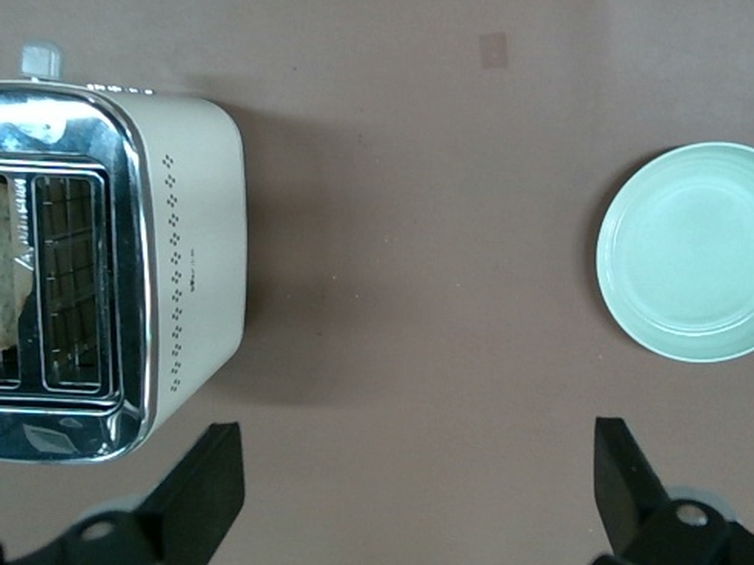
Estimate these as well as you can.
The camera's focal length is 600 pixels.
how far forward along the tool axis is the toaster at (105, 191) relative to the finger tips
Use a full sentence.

The remaining forward travel before the fingers are even with the toaster is 202mm.

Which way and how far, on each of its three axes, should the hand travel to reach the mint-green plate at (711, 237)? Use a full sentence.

Along the gripper's own axes, the mint-green plate is offset from the fingertips by 238mm to the right, 4mm up and 375mm forward.

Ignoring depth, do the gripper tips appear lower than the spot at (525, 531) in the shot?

No.

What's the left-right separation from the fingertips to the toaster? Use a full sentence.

Lining my fingers up with the toaster takes a sideways move of 207mm to the left.

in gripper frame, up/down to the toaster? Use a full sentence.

The TCP, moving up or down in the tool frame to center on the toaster, needs to go 56mm up.

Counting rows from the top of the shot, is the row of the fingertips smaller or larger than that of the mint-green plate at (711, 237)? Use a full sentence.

The row number is larger for the fingertips.

